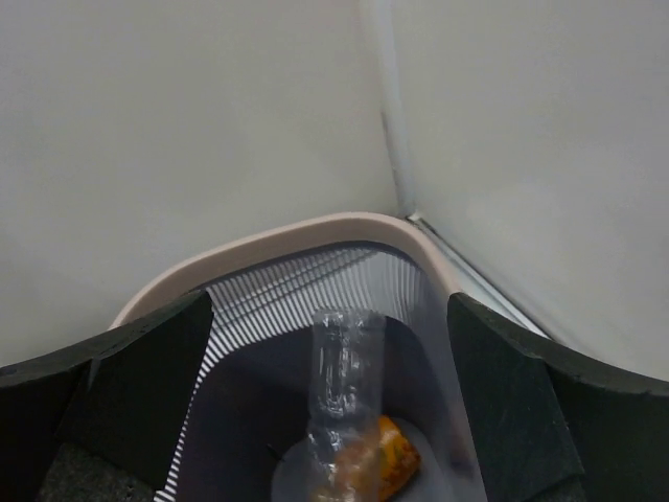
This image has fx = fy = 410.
Prompt: how far away is the spot at (548, 468) from the camera in this shot
Response: 76 millimetres.

Prompt: how far away is the spot at (116, 368) from the camera in this shot
Response: 89 millimetres.

Prompt: how far away is the spot at (596, 83) from the camera in this shot
Response: 331 millimetres.

Prompt: how far away is the spot at (169, 282) from the camera in this shot
Response: 325 millimetres.

Prompt: how far away is the spot at (162, 482) from the camera in this shot
Response: 112 millimetres.

Prompt: how far away is the spot at (194, 157) from the camera in this shot
Response: 595 millimetres.

Prompt: How far is the spot at (169, 282) from the spot at (548, 468)?
Response: 305 millimetres.

Prompt: Say how far the spot at (194, 157) is from the spot at (29, 472).
Response: 578 millimetres.

